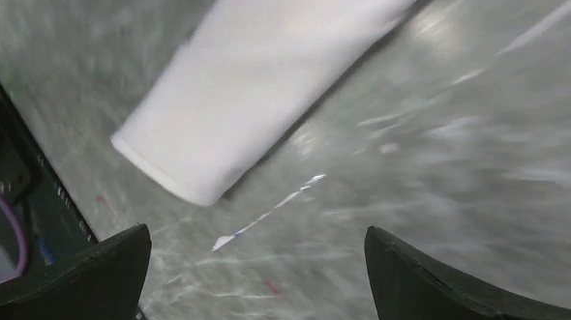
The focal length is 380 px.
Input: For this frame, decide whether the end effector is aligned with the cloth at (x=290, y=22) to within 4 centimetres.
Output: Yes
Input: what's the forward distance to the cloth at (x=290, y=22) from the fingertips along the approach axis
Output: 5.1 inches
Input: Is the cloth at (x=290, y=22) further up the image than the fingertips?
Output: Yes
